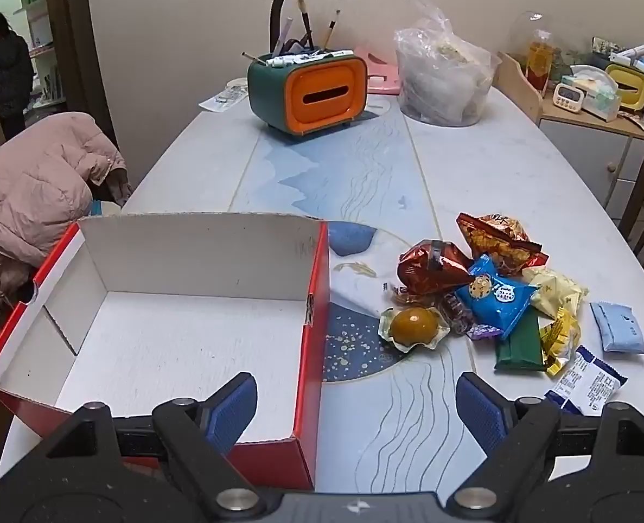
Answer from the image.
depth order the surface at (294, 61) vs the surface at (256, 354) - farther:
the surface at (294, 61)
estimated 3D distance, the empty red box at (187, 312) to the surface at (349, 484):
0.247 metres
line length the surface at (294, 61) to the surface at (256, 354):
0.505 metres
